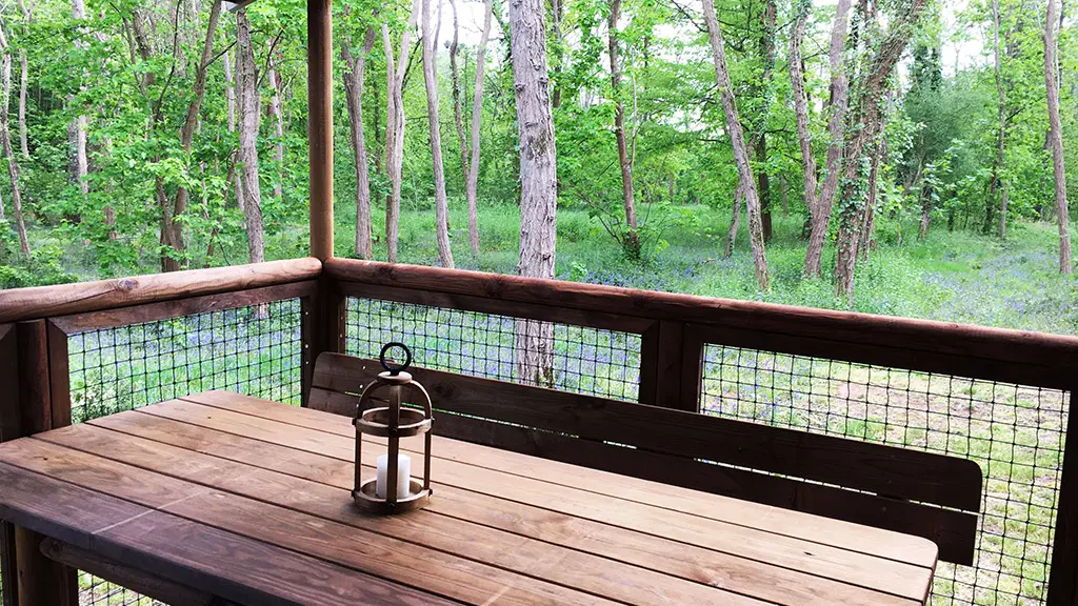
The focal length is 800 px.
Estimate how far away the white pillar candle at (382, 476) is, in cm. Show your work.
Edge pixels: (400, 453), (400, 499)
True span ≈ 8.1 cm
Span in the image = 499 - 453 = 46 px
Distance = focal length * true span / span in the image = 800 * 8.1 / 46 = 140.9 cm
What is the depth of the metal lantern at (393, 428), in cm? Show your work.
Edge pixels: (392, 341), (392, 514)
True span ≈ 30.6 cm
Span in the image = 514 - 341 = 173 px
Distance = focal length * true span / span in the image = 800 * 30.6 / 173 = 141.5 cm
